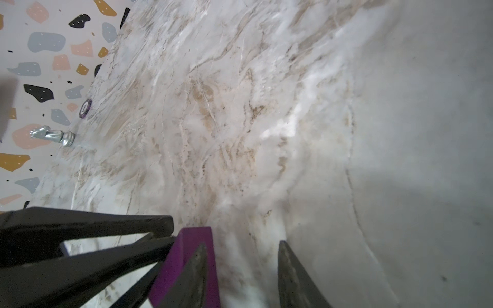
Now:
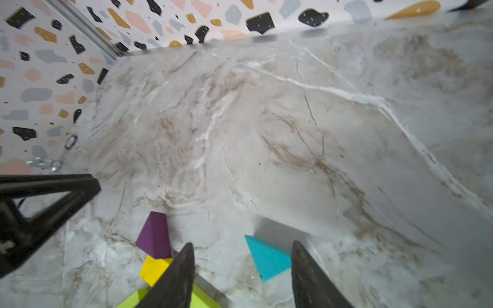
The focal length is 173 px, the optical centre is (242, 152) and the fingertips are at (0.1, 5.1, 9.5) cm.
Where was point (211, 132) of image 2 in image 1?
[304, 121]
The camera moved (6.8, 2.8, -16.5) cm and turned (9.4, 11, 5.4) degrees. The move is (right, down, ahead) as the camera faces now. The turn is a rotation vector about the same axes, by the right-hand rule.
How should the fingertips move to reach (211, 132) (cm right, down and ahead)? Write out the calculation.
In image 1: (304, 121)
Lens distortion: small
Corrected for the turn = (304, 121) rotated by (-9.4, -11, -5.4) degrees = (266, 147)
Parallax in x = 266 - 211 = 55 px
Pixels from centre = 266 - 242 = 24 px
Depth = (focal length × move right - pixels from centre × move ahead) / parallax = (173 × 6.8 - 24 × (-16.5)) / 55 = (1176.4 - (-396)) / 55 = 1572.4 / 55 = 28.6 cm
Right of the camera ≈ -5.2 cm
Down from the camera ≈ -3.1 cm
Offset = (right, down, depth) - fingertips = (-5.2, -3.1, 28.6) - (0.1, 5.1, 9.5) = (-5.3, -8.2, 19.1) cm
Between the fingers? no
